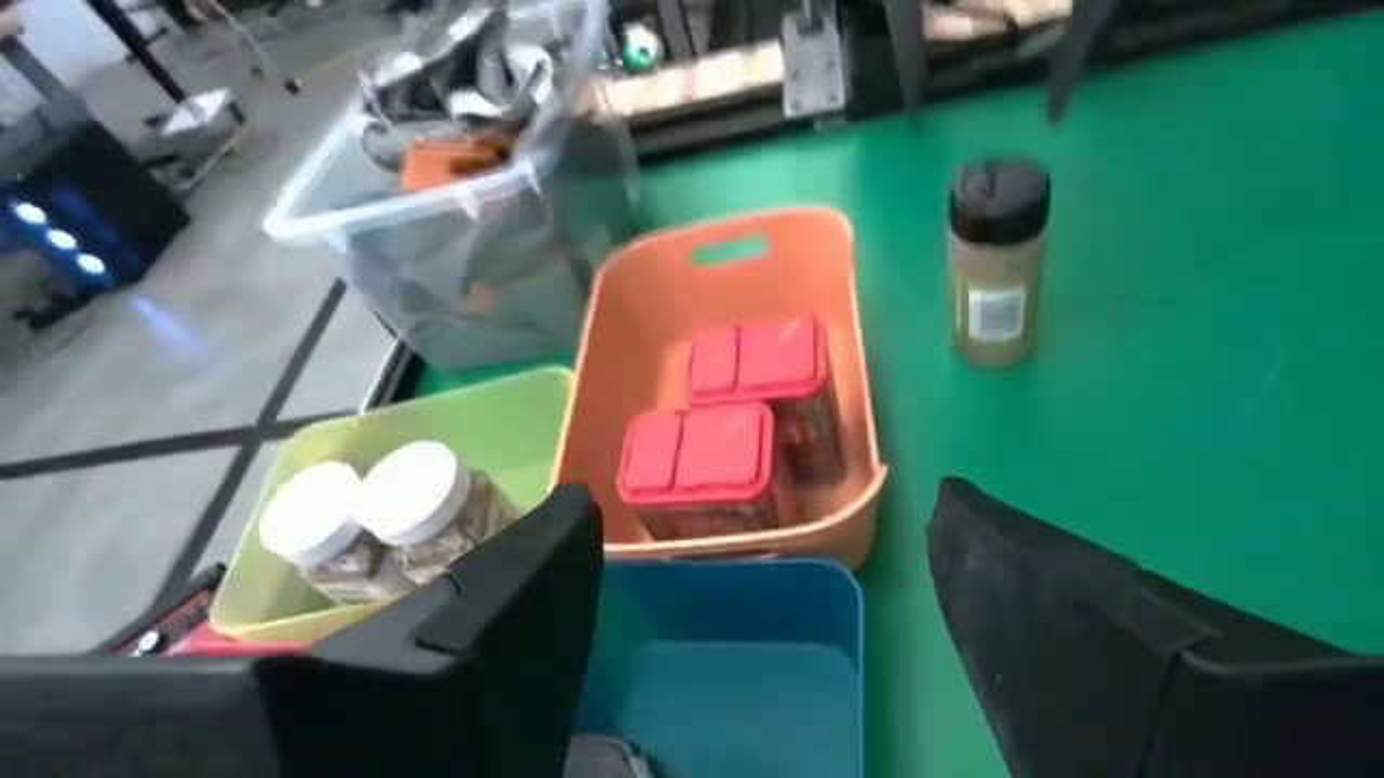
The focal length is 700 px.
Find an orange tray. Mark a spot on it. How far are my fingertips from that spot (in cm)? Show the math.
Where the fingertips would meet: pixel (763, 518), depth ≈ 11.0 cm
Orange tray: pixel (671, 292), depth ≈ 44.9 cm
Ahead = object depth - fingertip depth = 44.9 - 11.0 = 33.9 cm
Right of the fingertips ≈ -2.7 cm
Down from the fingertips ≈ -8.5 cm
Straight-line distance = √(ahead² + right² + down²) = √(33.9² + (-2.7)² + (-8.5)²) = 35.1 cm
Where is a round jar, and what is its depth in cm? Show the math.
Pixel: (1002, 191)
Opposite edges: (950, 262), (1043, 262)
Size in the image = 1043 - 950 = 93 px
True size ≈ 4.2 cm
Depth = focal length × true size / size in the image = 700 × 4.2 / 93 = 31.6 cm
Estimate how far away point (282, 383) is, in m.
2.36
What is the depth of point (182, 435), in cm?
234.8
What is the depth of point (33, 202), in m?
3.10
